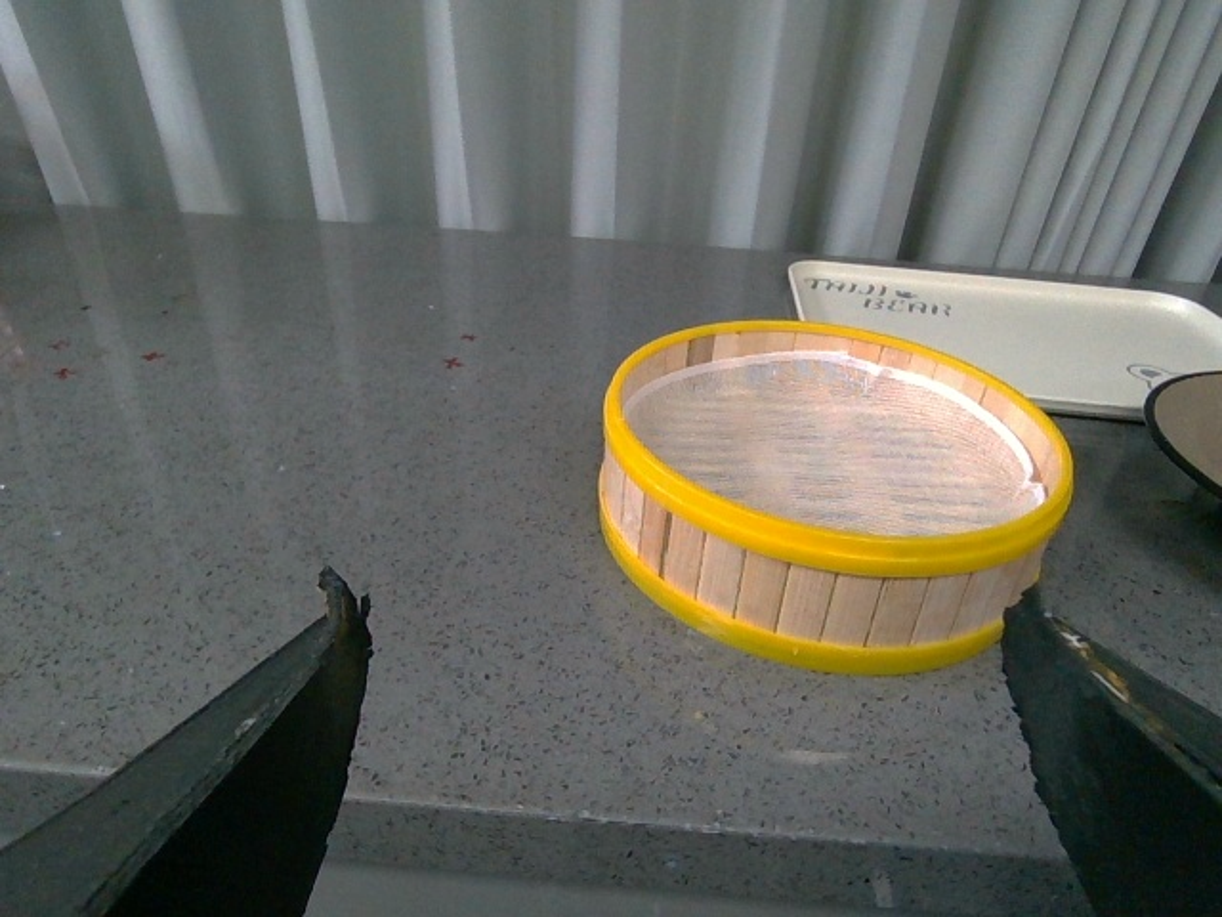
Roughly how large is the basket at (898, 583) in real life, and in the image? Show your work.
Actual size: about 18.4 cm
Edges: (606, 446), (1043, 547)
Size in pixels = sqrt((1043 - 606)^2 + (547 - 446)^2) = 449 px
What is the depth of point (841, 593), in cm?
29.0
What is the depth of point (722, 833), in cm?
25.0
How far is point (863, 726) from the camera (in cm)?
28.8
